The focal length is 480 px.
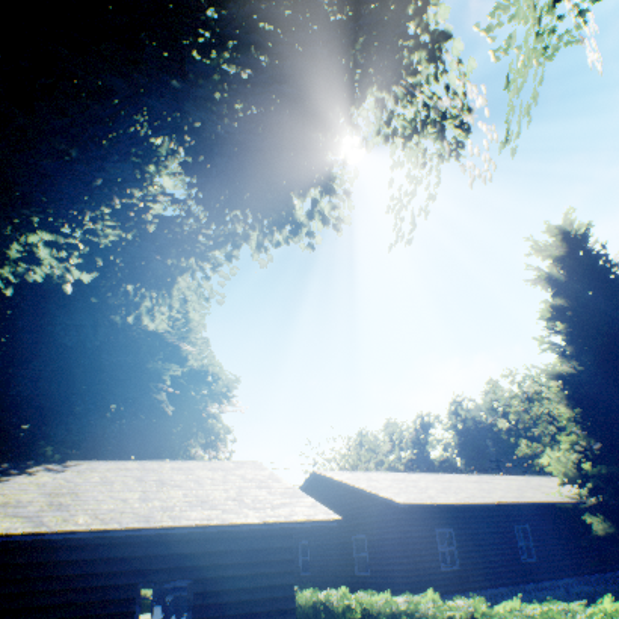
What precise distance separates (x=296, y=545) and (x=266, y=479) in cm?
1456

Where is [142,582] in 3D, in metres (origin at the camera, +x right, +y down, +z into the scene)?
(-3.16, 5.18, 8.85)

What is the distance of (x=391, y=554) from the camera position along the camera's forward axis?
18761 mm

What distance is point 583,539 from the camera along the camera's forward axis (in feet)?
72.4

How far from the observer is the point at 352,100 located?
10.7 m

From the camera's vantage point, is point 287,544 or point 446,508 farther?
point 446,508

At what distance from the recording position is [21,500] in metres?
9.39

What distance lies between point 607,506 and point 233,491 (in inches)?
794

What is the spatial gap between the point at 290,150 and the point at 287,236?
179cm

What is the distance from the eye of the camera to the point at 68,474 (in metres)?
12.0

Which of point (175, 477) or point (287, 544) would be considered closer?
point (287, 544)

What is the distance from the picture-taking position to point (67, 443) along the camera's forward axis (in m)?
26.3

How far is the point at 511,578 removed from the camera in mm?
20642

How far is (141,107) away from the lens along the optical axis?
6.38 m

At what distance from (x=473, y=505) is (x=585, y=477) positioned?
7009 mm

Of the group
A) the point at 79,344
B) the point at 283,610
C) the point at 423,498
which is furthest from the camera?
the point at 79,344

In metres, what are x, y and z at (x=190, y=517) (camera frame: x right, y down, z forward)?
(-2.23, 3.93, 8.87)

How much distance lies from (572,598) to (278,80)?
83.4 ft

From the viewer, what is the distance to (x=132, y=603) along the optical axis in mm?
8640

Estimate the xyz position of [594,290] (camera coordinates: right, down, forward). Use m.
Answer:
(15.97, -0.98, 27.18)

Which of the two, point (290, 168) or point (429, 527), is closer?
point (290, 168)

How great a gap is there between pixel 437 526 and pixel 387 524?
2293 millimetres

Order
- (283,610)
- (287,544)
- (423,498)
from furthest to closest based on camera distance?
1. (423,498)
2. (287,544)
3. (283,610)
